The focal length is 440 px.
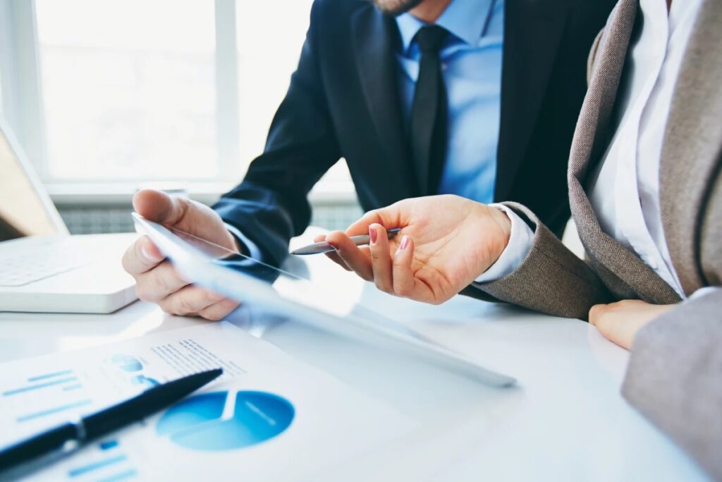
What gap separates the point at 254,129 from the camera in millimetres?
1840

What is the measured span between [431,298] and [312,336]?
0.13m

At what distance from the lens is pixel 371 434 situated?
23cm

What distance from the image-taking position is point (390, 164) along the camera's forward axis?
2.81ft

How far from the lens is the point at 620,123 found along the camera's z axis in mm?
445

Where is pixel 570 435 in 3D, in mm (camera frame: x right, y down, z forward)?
(109, 101, 231)

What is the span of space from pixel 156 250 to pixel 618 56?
0.46 meters

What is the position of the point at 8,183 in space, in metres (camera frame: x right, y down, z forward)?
(-0.59, -0.10, 0.74)

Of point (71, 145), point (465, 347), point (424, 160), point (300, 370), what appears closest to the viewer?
point (300, 370)

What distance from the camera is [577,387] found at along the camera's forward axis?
0.29 metres

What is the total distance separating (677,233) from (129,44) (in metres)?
1.85

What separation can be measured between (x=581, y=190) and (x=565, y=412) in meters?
0.23

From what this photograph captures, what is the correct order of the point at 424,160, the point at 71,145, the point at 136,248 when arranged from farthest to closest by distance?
the point at 71,145 > the point at 424,160 > the point at 136,248

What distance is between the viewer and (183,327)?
0.39 metres

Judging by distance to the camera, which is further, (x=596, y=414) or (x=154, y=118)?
(x=154, y=118)

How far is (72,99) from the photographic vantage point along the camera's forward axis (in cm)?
160

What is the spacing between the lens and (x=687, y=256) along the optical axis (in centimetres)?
29

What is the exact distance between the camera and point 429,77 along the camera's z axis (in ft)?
2.66

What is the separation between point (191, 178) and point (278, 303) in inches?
66.9

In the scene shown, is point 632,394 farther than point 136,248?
No

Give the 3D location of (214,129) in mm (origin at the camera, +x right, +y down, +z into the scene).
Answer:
(-590, -449, 1782)

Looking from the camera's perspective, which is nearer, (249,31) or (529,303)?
(529,303)

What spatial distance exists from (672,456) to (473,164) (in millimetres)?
706
